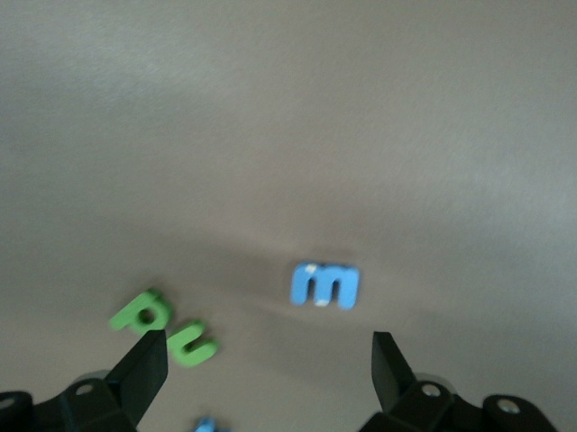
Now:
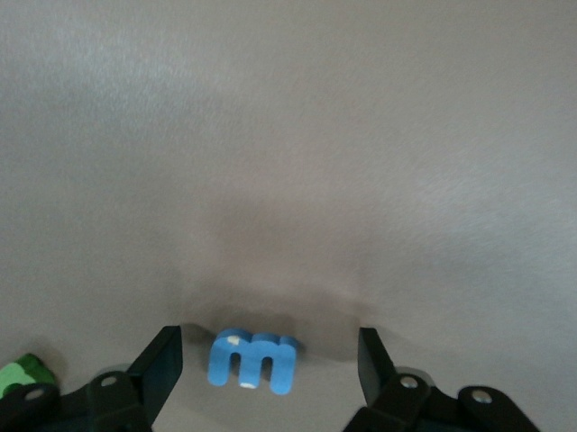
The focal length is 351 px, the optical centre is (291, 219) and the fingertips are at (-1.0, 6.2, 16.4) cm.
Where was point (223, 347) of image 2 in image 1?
[302, 274]
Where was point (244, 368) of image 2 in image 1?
[318, 290]
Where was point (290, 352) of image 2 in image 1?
[353, 276]
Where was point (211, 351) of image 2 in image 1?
[294, 277]
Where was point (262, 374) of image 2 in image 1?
[332, 294]
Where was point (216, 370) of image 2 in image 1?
[297, 293]
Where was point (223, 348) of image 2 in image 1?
[302, 275]
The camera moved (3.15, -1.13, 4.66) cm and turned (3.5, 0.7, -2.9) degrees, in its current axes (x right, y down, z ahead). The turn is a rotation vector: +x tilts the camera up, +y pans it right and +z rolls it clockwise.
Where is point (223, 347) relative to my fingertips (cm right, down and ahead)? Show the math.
Same point in image 1: (302, 274)
Lens distortion: small
Corrected for the turn = (302, 274) rotated by (-3.5, -0.7, 2.9) degrees = (294, 297)
Parallax in x = 294 - 223 = 71 px
Pixels from centre = 294 - 291 = 3 px
Depth = (focal length · move right - pixels from centre · move ahead) / parallax = (351 · 3.15 - 3 · 4.66) / 71 = (1105.65 - 13.98) / 71 = 1091.67 / 71 = 15.4 cm
Right of the camera = (x - centre x) · depth / focal length = (223 - 291) · 15.4 / 351 = -3.0 cm
Down from the camera = (y - centre y) · depth / focal length = (347 - 219) · 15.4 / 351 = 5.6 cm
Offset = (right, down, depth) - fingertips = (-3.0, 5.6, 15.4) - (-1.0, 6.2, 16.4) = (-2.0, -0.6, -1.0) cm
Between the fingers? yes
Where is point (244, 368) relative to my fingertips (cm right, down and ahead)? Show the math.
Same point in image 1: (318, 290)
Lens distortion: small
Corrected for the turn = (318, 290) rotated by (-3.5, -0.7, 2.9) degrees = (310, 314)
Parallax in x = 310 - 244 = 66 px
Pixels from centre = 310 - 291 = 19 px
Depth = (focal length · move right - pixels from centre · move ahead) / parallax = (351 · 3.15 - 19 · 4.66) / 66 = (1105.65 - 88.54) / 66 = 1017.11 / 66 = 15.4 cm
Right of the camera = (x - centre x) · depth / focal length = (244 - 291) · 15.4 / 351 = -2.1 cm
Down from the camera = (y - centre y) · depth / focal length = (368 - 219) · 15.4 / 351 = 6.5 cm
Offset = (right, down, depth) - fingertips = (-2.1, 6.5, 15.4) - (-1.0, 6.2, 16.4) = (-1.1, 0.3, -1.0) cm
Between the fingers? yes
